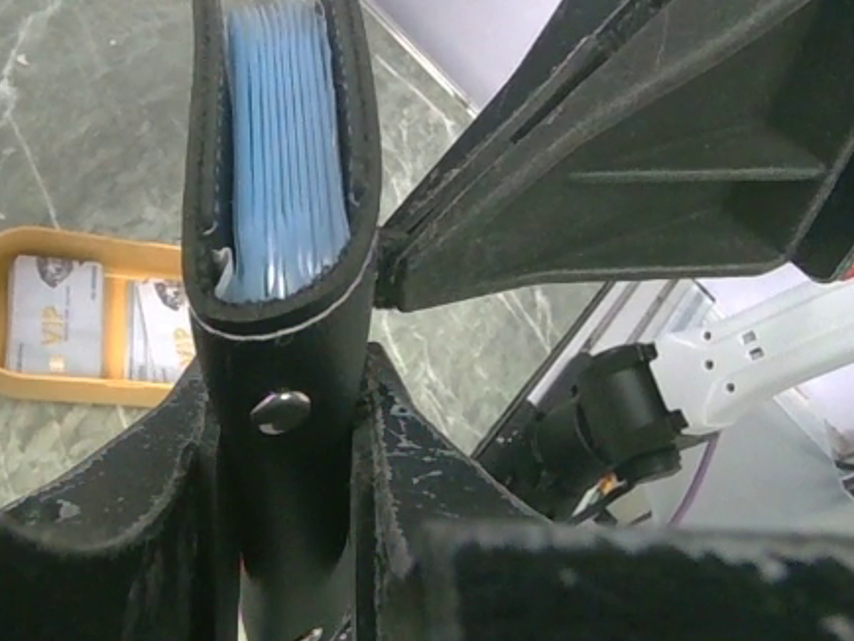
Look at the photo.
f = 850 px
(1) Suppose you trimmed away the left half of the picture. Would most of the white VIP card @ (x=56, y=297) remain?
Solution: no
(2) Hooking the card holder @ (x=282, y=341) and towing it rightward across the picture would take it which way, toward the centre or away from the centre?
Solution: toward the centre
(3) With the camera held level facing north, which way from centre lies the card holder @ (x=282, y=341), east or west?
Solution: west
